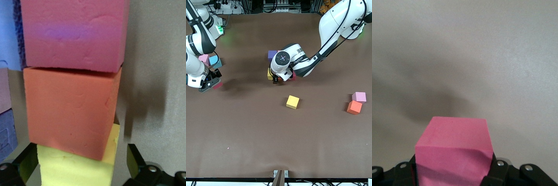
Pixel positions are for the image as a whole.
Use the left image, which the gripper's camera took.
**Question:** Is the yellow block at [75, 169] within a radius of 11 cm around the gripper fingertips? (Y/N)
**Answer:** Y

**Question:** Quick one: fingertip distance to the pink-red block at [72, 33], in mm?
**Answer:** 126 mm

